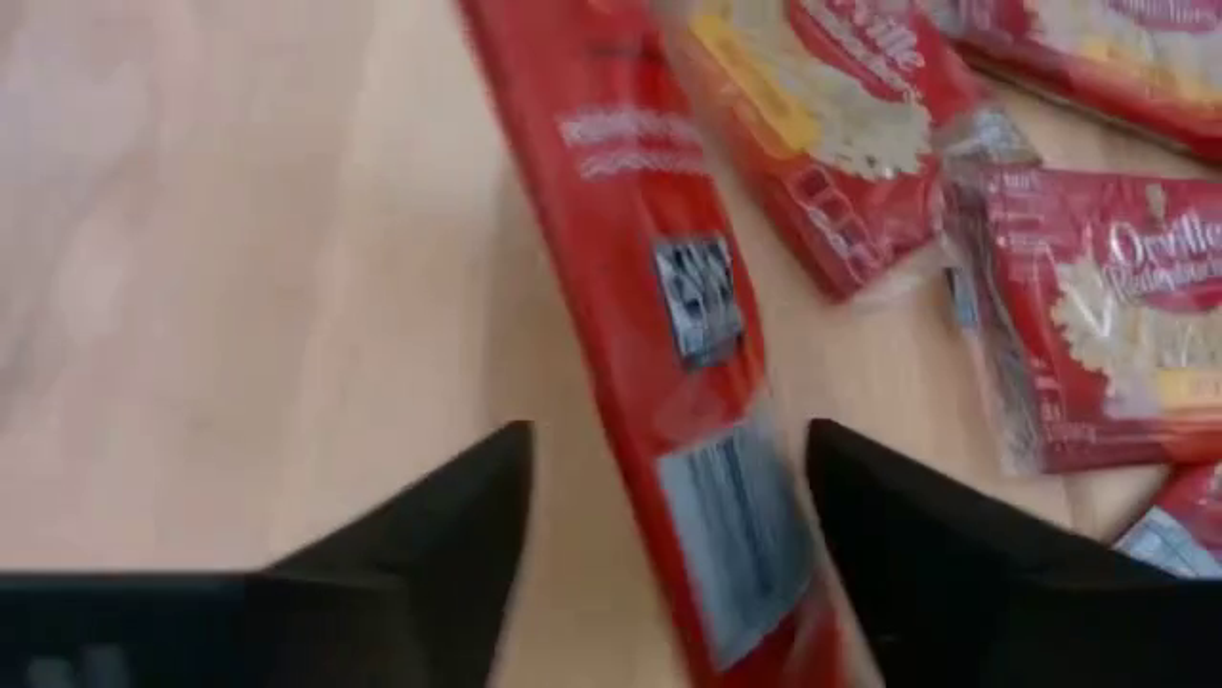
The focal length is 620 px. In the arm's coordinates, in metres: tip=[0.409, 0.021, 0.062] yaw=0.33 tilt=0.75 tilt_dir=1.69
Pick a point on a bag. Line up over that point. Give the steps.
Bag: pixel (659, 287)
Where the gripper would land: (673, 457)
Offset right in the image ≈ -0.010 m
Offset up in the image ≈ 0.016 m
Image right, in the arm's axes = (cos(yaw), sin(yaw)) = (cos(0.33), sin(0.33)) = (0.946, 0.324)
Image up, in the arm's axes = (-sin(yaw), cos(yaw)) = (-0.324, 0.946)
Move = offset right · image right + offset up · image up = -0.010 · (0.946, 0.324) + 0.016 · (-0.324, 0.946) = (-0.015, 0.012) m
Goal = tip + move = (0.409, 0.021) + (-0.015, 0.012) = (0.394, 0.033) m
Distance to move = √((-0.015)² + 0.012²) = 0.019 m
Lined up to begin with (within 0.02 m)? 0.019 < 0.02, so yes
